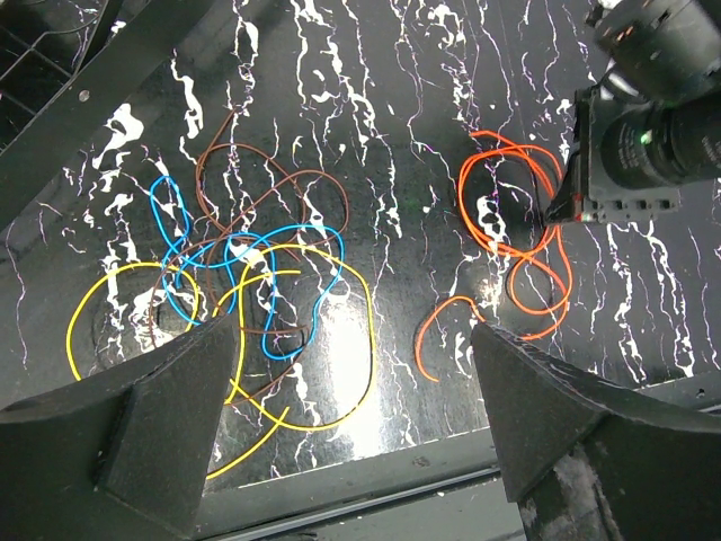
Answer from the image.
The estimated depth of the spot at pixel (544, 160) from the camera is 42.2 cm.
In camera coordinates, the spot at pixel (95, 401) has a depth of 7.4 cm.
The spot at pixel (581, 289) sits 41.5 cm from the camera.
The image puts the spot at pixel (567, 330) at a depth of 40.6 cm.
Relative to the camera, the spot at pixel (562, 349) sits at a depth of 40.3 cm.
